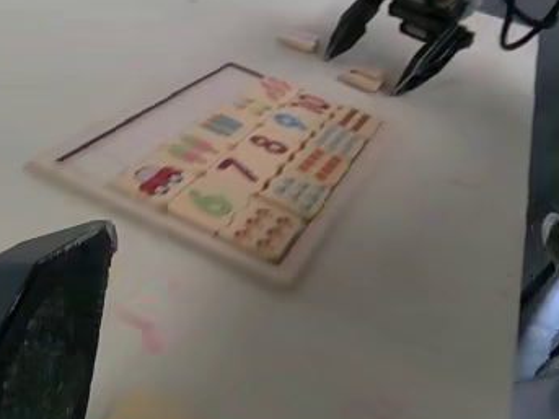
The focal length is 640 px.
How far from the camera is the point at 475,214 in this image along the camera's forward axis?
0.349m

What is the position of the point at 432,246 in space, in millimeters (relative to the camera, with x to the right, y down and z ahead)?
(74, 18, 311)

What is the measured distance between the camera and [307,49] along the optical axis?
50.1 centimetres

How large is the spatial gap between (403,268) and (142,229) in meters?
0.116

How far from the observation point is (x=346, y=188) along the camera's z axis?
1.095 ft

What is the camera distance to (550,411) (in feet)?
1.452

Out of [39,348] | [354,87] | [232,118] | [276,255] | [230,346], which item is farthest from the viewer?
[354,87]

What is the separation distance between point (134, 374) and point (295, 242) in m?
0.101

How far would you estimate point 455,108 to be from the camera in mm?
478

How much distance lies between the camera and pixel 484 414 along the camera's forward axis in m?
0.230

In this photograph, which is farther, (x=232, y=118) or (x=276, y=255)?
(x=232, y=118)

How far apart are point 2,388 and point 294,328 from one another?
0.181 m

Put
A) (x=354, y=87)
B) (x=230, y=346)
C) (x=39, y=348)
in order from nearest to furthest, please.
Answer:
(x=39, y=348) < (x=230, y=346) < (x=354, y=87)

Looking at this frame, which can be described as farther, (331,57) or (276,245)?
(331,57)

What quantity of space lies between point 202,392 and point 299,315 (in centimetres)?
5.5

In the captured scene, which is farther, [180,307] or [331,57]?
[331,57]

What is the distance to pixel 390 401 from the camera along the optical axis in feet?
0.730

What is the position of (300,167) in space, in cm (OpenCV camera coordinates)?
(1.1, -2.2, 33.4)

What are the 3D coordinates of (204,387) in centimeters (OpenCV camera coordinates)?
(-2.4, 5.6, 20.6)

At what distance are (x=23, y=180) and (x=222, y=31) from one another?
25.9cm

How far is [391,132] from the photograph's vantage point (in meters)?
0.410

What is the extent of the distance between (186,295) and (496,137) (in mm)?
296

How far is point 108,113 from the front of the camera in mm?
335
